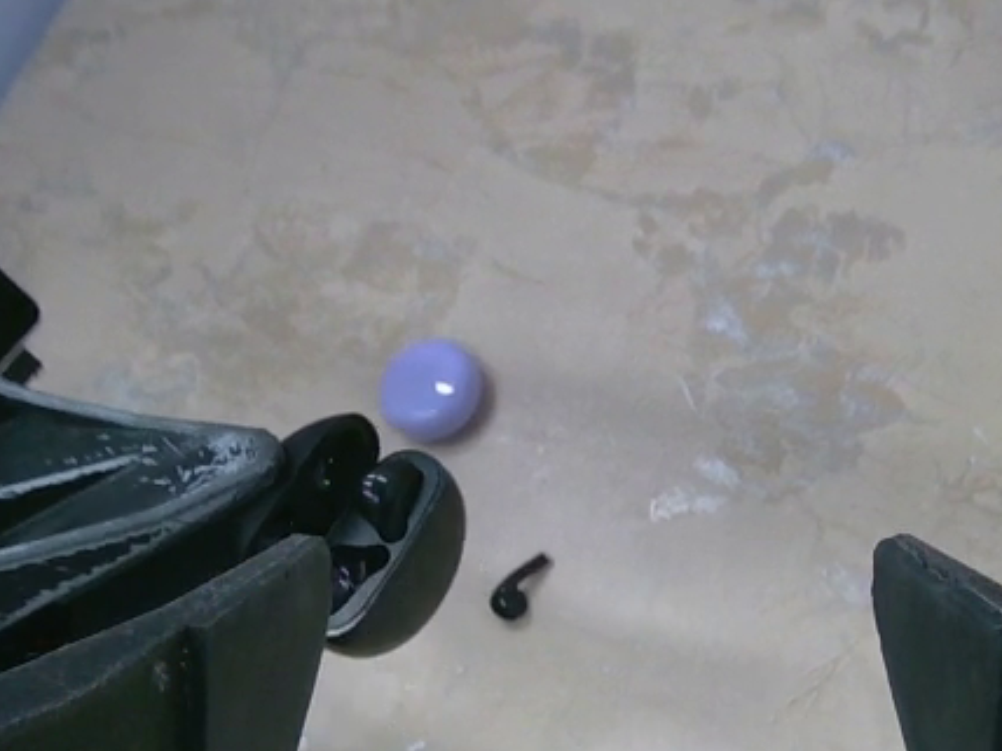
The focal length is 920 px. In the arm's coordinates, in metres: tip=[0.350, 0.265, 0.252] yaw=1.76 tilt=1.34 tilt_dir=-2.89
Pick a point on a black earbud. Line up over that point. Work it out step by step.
Black earbud: pixel (392, 487)
Spot straight below the gripper: (763, 745)
Error right in the picture ~ -0.060 m
Error up in the picture ~ 0.035 m
Picture right, in the arm's axes = (cos(yaw), sin(yaw)) = (cos(1.76), sin(1.76)) = (-0.188, 0.982)
Picture up, in the arm's axes = (-sin(yaw), cos(yaw)) = (-0.982, -0.188)
Move = error right * picture right + error up * picture up = -0.060 * (-0.188, 0.982) + 0.035 * (-0.982, -0.188) = (-0.023, -0.066) m
Target = tip + move = (0.350, 0.265) + (-0.023, -0.066) = (0.327, 0.199) m
Distance to move = sqrt((-0.023)**2 + (-0.066)**2) = 0.070 m
Lined up before moving (within 0.02 m)? 0.070 >= 0.02, so no
